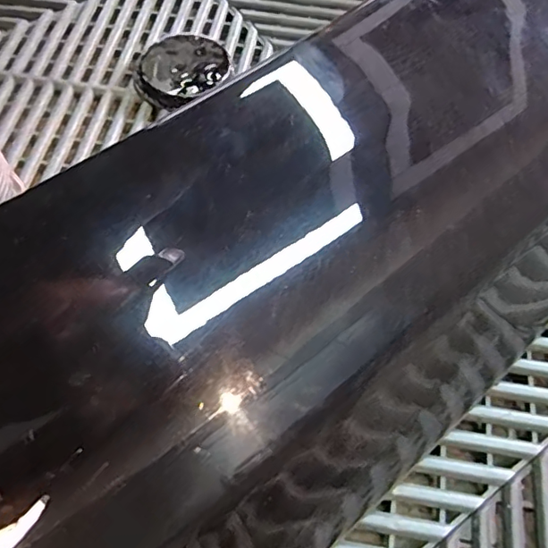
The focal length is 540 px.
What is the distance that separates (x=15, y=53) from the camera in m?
0.360

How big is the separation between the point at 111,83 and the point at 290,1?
0.144 m

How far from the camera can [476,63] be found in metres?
0.218

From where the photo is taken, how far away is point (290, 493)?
17.6 cm

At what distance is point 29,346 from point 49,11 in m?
0.304

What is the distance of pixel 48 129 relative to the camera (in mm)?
331

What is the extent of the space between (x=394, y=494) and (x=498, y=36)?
198mm

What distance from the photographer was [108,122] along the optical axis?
1.096ft

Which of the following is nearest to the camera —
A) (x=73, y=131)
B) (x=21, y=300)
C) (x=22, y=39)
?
(x=21, y=300)

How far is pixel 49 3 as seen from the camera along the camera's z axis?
1.254ft

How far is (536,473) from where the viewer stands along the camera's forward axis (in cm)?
23.6

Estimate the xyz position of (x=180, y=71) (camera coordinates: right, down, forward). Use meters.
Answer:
(-0.058, -0.125, 0.334)

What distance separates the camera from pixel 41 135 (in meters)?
0.328

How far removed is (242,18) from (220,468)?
31.3 cm

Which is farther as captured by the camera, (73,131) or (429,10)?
(73,131)

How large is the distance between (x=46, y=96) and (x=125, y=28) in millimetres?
78

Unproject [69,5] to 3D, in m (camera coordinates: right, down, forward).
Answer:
(-0.144, -0.188, 0.377)

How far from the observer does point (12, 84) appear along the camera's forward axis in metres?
0.345

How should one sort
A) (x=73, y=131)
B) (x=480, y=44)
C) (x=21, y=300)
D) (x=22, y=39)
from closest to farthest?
(x=21, y=300) < (x=480, y=44) < (x=73, y=131) < (x=22, y=39)

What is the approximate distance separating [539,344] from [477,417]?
0.165 feet

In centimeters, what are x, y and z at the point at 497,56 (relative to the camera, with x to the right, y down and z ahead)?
(9.2, -8.9, 22.0)

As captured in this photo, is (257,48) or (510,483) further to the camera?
(257,48)

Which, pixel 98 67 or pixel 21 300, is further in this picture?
pixel 98 67
